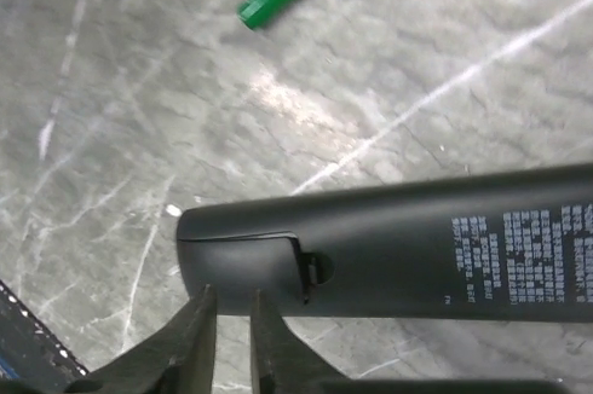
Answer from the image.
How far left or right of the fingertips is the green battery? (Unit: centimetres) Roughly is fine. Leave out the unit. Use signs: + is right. +1
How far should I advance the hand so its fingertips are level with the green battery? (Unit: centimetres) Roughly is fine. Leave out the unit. 8
